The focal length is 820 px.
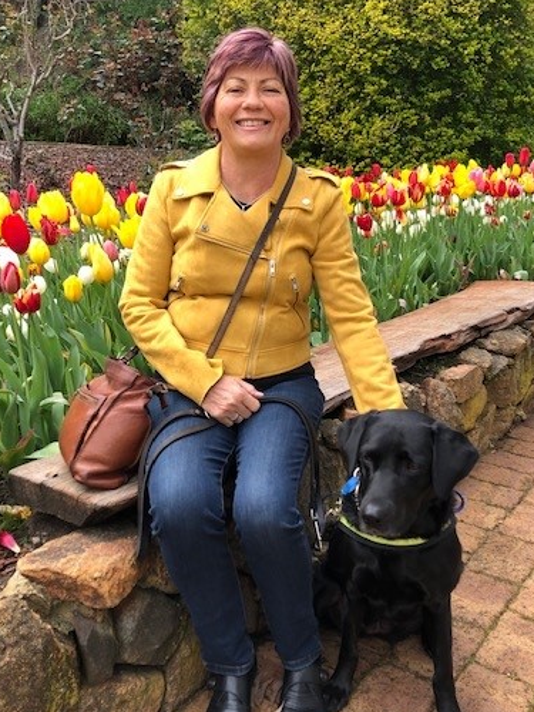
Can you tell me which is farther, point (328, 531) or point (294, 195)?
point (328, 531)

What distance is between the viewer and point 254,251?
2.30 meters

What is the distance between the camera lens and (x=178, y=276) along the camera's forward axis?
2.35m

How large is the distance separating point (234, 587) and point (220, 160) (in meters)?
1.20

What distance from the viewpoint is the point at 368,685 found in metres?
2.38

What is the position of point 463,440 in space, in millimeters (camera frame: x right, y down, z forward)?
(478, 206, 1995)

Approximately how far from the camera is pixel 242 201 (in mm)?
2362

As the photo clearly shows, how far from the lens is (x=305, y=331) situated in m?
2.44

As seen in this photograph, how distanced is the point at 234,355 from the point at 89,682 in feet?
3.04

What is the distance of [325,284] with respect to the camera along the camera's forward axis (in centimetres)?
243

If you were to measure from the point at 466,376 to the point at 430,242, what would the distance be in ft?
3.63

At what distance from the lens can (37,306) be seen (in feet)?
8.28

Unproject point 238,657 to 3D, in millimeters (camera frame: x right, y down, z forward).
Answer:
(-75, 794, 2177)

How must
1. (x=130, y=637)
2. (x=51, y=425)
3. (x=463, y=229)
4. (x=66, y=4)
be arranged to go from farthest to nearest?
(x=66, y=4) > (x=463, y=229) > (x=51, y=425) > (x=130, y=637)

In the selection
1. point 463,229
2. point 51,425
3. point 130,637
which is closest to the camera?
point 130,637

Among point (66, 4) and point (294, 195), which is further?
point (66, 4)

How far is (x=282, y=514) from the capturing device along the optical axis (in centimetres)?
206

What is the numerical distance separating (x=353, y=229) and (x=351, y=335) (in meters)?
2.31

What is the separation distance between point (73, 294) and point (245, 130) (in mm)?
890

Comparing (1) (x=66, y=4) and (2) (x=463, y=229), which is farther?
(1) (x=66, y=4)

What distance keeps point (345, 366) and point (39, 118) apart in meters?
10.6

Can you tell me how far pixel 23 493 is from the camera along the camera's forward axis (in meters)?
2.20

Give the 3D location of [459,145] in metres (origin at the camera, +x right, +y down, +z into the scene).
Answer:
(2.09, -2.29, 8.87)
